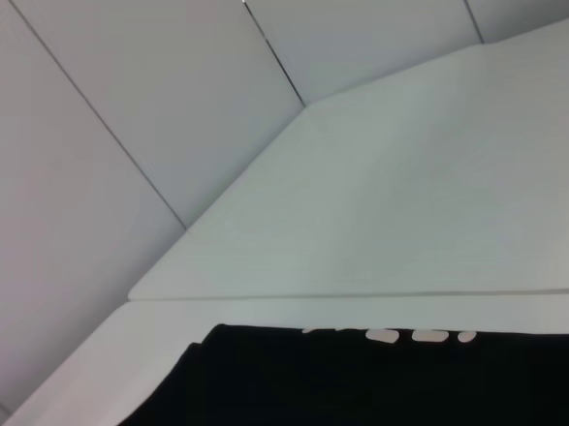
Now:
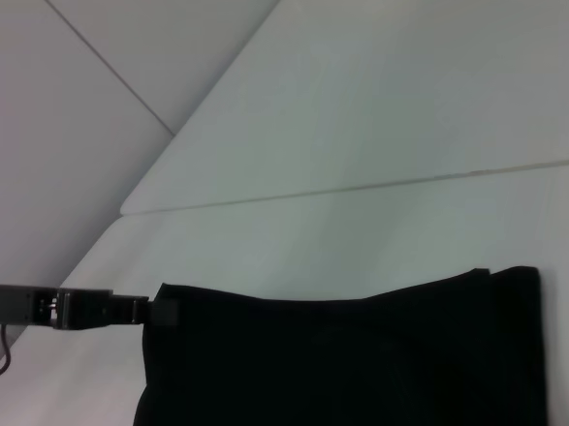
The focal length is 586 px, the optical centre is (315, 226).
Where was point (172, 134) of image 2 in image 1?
[184, 227]
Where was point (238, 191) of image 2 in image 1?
[241, 286]
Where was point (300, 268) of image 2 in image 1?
hidden
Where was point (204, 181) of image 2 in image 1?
[209, 274]
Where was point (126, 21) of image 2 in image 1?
[155, 124]
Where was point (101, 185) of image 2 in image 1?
[112, 269]
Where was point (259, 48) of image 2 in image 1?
[272, 156]
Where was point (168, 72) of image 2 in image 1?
[187, 170]
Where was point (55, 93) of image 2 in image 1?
[83, 183]
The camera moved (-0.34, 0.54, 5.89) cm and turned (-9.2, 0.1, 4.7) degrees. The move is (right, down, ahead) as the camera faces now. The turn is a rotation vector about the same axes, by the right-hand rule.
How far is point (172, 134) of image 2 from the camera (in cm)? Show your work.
Match in image 1: (184, 227)
Lens distortion: small
Corrected for the turn = (184, 227) rotated by (9.2, -0.1, -4.7) degrees = (178, 143)
Shift in y = 143 - 134 = 9 px, too small to triangulate
Depth: about 97.7 cm
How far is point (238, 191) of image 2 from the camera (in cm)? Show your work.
Match in image 1: (241, 286)
Lens distortion: small
Corrected for the turn = (241, 286) rotated by (9.2, -0.1, -4.7) degrees = (242, 198)
Shift in y = 198 - 191 = 7 px, too small to triangulate
Depth: about 67.1 cm
